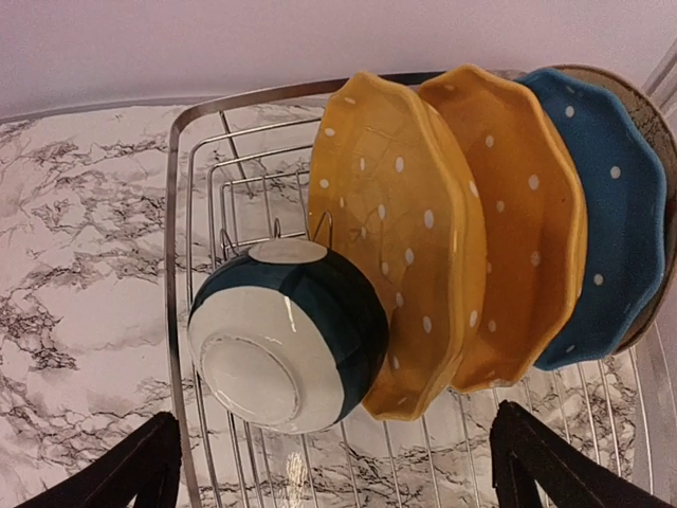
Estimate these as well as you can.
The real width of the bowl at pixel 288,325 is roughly 4.0 inches.
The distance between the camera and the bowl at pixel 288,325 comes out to 6.2 inches.
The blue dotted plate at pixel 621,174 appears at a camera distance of 6.1 inches.
